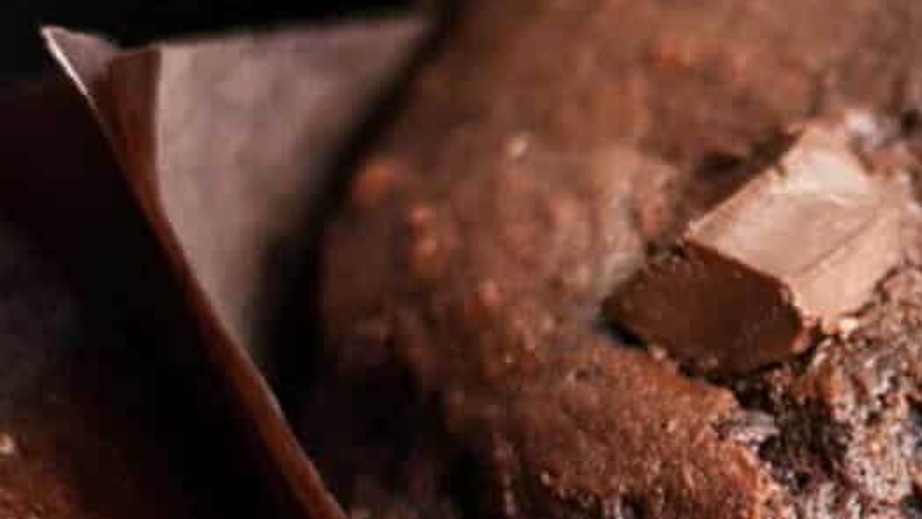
Tell me how far it is between the chocolate chunk at (771, 261) and the spot at (329, 178). In meters, please. Round it.

I get 0.03 m.

In three-dimensional space, how far apart are the spot at (820, 146) and the spot at (58, 368)? In meters, please. Round it.

I'd say 0.04 m.

How far is the chocolate chunk at (771, 261) from where the picture was taken? In meters, please. Round it.

It's roughly 0.22 m from the lens.

What's the distance to the spot at (820, 146) from the camera position? In meters, please. Round it.

Close to 0.22 m.

How much distance separates the camera from the spot at (58, 368)? In meters, please. Round it.

Around 0.23 m.

